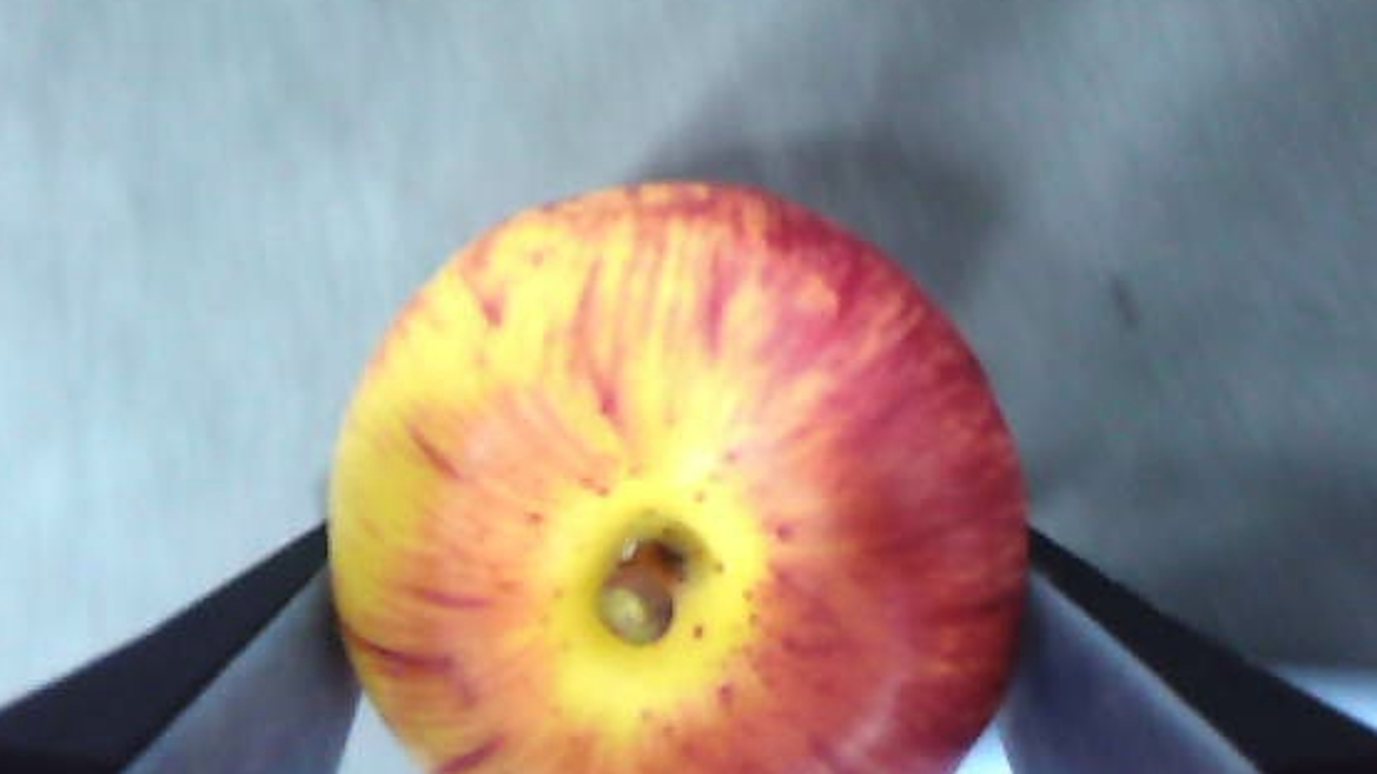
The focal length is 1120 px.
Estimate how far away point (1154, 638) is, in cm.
10.0
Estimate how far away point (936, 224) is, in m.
0.15
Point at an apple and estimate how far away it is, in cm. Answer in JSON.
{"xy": [681, 504], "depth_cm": 9.2}
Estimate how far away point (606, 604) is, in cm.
9.3
